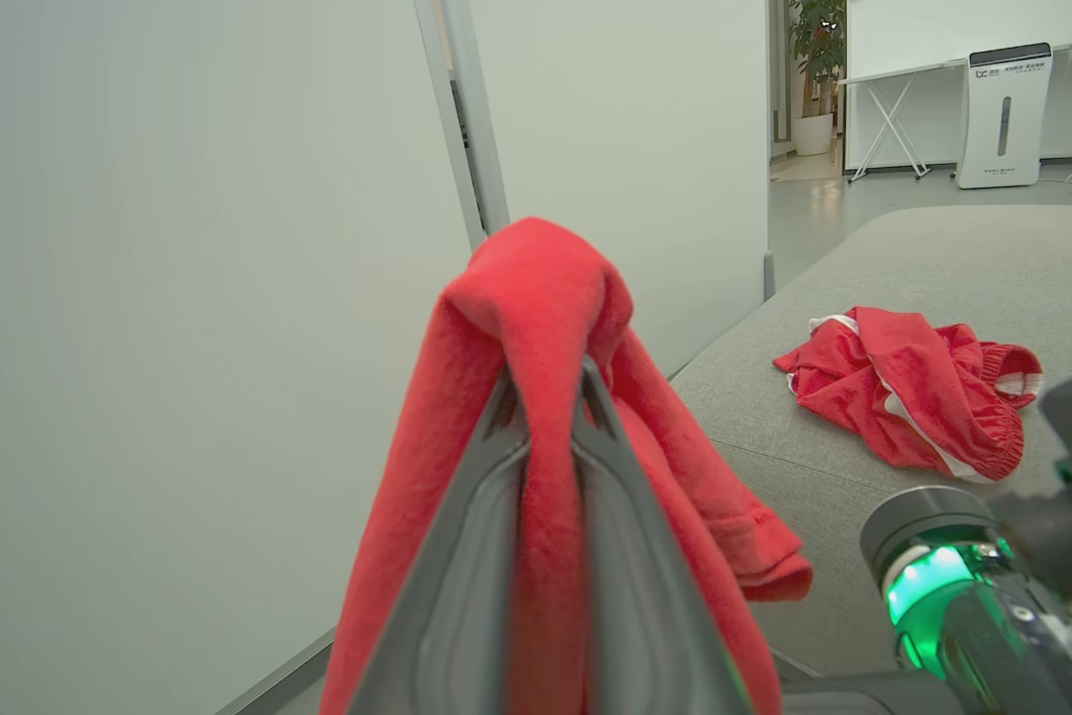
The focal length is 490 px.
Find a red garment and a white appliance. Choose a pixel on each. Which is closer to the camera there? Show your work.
Red garment: at (924, 388), depth ≈ 37.3 cm
White appliance: at (1007, 72), depth ≈ 237.8 cm
Compare the depths: 37.3 < 237.8
Closer: red garment
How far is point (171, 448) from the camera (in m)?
0.50
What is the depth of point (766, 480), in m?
0.45
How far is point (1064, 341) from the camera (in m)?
0.46
